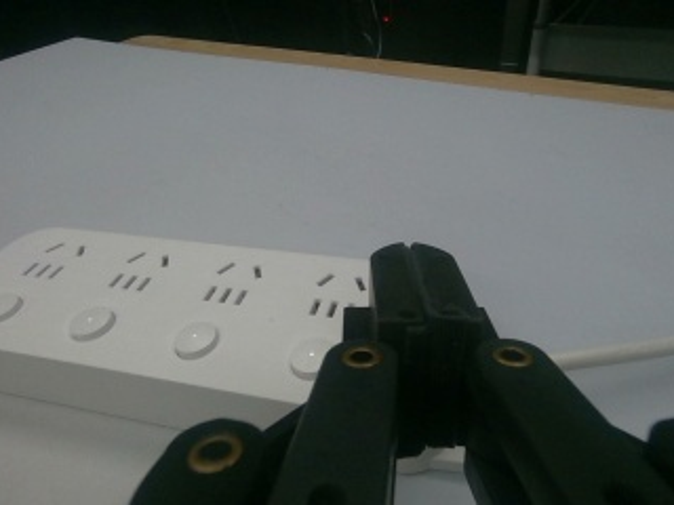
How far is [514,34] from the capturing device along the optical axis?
1.725 m

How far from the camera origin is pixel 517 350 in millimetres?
72

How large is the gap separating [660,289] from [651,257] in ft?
0.077

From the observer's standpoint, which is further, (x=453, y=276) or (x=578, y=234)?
(x=578, y=234)

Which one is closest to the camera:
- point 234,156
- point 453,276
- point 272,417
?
point 453,276

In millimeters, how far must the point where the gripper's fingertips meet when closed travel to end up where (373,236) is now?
141

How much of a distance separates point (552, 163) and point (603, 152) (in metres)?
0.040

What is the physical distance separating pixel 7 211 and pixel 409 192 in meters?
0.255

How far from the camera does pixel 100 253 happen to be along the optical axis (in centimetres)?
20.5

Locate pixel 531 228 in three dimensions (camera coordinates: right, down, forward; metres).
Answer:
(0.107, -0.013, 0.246)

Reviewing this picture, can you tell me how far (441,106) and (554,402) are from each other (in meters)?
0.358

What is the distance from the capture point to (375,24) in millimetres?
1900

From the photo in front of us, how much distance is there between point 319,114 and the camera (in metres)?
0.383

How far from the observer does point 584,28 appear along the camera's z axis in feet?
4.939

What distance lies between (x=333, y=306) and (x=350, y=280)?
1.4 centimetres

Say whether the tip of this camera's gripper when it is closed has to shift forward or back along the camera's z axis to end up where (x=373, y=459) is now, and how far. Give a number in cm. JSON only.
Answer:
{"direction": "back", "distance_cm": 5.9}

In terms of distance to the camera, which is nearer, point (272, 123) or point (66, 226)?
point (66, 226)

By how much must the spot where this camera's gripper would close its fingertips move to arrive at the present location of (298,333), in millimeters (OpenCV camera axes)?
(-27, 20, 48)

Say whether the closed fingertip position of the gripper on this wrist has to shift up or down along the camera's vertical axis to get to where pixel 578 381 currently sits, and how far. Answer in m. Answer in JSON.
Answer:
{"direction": "down", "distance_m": 0.041}

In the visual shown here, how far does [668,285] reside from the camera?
0.206m

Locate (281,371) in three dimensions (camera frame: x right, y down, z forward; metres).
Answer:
(-0.018, 0.038, 0.148)

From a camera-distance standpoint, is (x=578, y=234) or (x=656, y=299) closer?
(x=656, y=299)

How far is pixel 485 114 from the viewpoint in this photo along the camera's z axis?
36.2 centimetres

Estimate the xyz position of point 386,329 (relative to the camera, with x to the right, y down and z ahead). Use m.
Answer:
(0.009, 0.013, 0.079)

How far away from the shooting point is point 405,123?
361 millimetres

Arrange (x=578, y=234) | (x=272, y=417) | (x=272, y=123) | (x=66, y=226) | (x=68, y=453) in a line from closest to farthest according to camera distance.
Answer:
(x=272, y=417), (x=68, y=453), (x=578, y=234), (x=66, y=226), (x=272, y=123)

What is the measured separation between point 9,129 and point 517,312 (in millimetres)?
434
